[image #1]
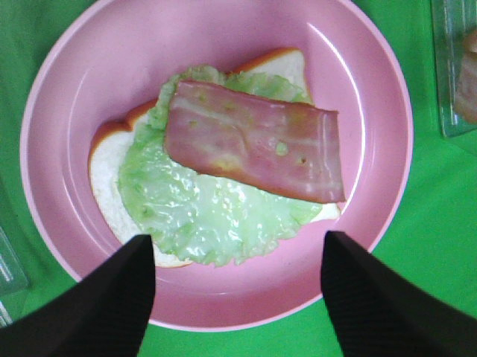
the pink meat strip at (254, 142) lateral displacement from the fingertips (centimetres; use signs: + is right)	1
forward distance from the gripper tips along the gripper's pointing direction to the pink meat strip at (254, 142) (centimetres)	6
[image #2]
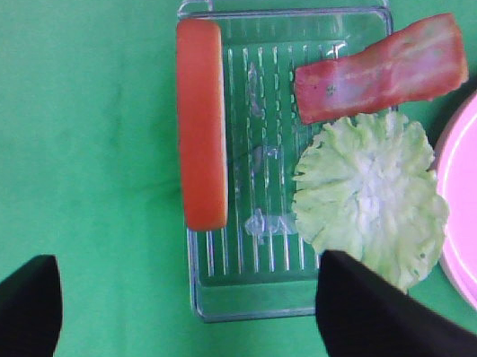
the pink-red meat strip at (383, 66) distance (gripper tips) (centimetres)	23
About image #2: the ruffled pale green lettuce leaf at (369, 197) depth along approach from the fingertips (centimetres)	17
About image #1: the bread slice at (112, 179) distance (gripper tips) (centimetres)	10
